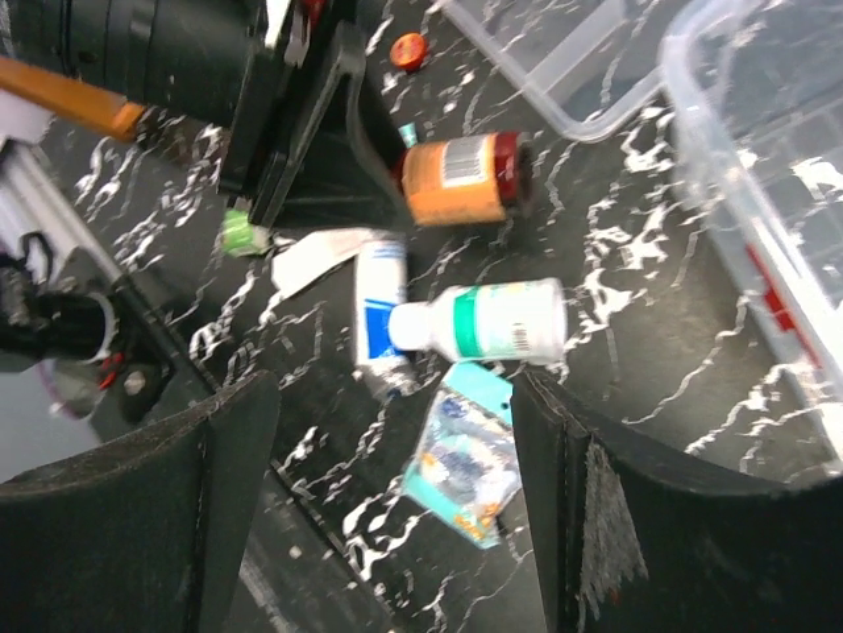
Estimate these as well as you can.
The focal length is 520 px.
distance camera the white bottle at (507, 322)
=> about 277 mm
I'd like to know the width of the white bottle at (507, 322).
=> about 41 mm
Next: overall length of the white bottle at (507, 322).
=> about 105 mm
